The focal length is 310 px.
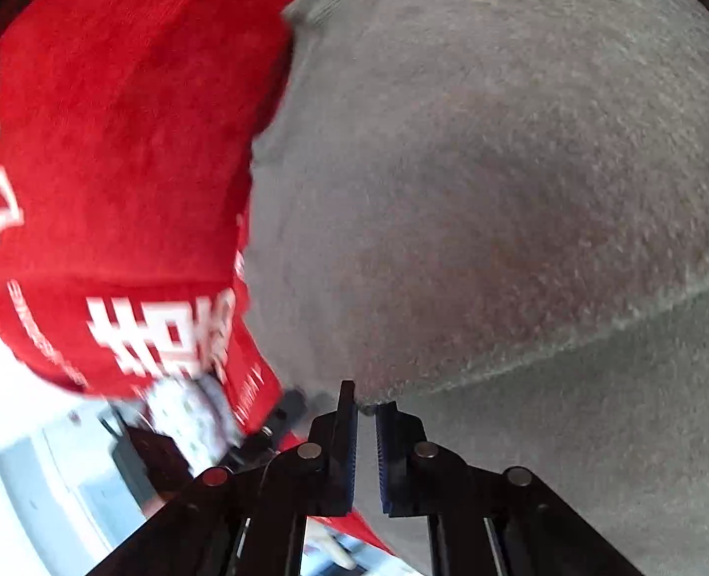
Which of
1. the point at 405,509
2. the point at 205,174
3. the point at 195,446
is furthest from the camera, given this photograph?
the point at 195,446

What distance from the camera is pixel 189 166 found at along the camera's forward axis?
0.204 m

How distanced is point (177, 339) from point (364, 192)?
0.506m

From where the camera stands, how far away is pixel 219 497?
2.30 inches

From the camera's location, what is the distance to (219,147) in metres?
0.206

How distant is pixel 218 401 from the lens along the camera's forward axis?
2.215ft

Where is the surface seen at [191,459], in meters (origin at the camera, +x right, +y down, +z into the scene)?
(-0.421, 0.423, 0.605)

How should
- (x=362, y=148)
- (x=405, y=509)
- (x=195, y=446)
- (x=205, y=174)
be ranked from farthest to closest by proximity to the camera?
(x=195, y=446)
(x=205, y=174)
(x=362, y=148)
(x=405, y=509)

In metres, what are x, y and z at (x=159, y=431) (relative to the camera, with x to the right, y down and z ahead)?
(-0.521, 0.363, 0.623)

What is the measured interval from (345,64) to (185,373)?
68.3 centimetres

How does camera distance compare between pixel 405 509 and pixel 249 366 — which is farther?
pixel 249 366

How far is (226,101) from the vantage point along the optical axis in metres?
0.170

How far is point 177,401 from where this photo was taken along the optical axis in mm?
602

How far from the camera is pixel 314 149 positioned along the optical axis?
154mm

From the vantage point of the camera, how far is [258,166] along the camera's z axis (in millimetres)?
220

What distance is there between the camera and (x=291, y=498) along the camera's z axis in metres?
0.057

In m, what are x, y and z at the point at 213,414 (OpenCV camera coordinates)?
(-0.345, 0.297, 0.640)

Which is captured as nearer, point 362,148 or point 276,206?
point 362,148

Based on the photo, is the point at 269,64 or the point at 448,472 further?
the point at 269,64

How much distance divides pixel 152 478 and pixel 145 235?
21.5 cm

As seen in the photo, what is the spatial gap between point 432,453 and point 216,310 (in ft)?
1.677

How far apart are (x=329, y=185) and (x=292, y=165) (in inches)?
1.81
